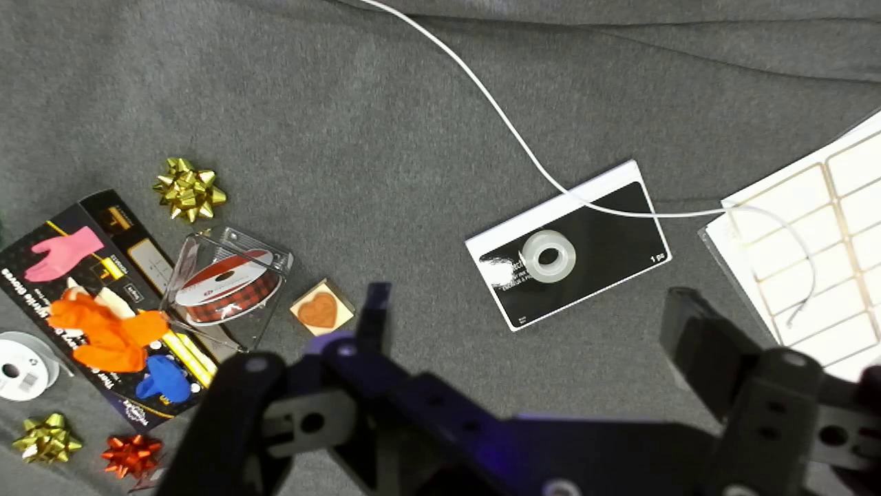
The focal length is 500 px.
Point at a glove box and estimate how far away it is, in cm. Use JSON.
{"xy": [93, 291], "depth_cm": 50.3}
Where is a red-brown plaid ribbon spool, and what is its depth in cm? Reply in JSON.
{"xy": [237, 295], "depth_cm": 46.7}
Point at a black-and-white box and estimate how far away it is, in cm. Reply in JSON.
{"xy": [606, 254], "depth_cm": 54.9}
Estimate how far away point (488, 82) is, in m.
0.502
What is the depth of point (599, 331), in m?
0.590
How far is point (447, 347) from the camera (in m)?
0.597
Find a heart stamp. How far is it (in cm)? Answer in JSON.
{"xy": [322, 312], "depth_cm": 55.6}
